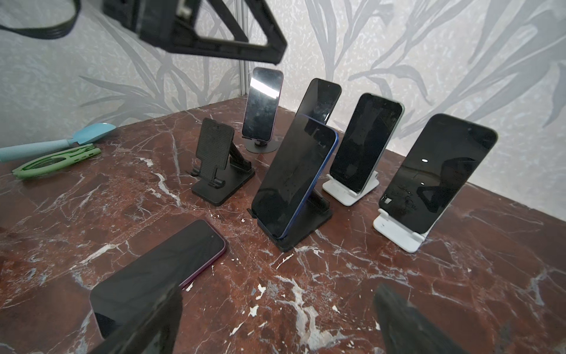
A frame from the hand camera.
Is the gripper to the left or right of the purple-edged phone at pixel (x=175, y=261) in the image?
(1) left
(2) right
(2) right
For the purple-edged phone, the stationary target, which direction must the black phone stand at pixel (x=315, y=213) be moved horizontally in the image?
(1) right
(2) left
(2) left
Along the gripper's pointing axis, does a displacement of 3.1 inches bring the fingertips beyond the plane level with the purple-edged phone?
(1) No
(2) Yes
(1) No
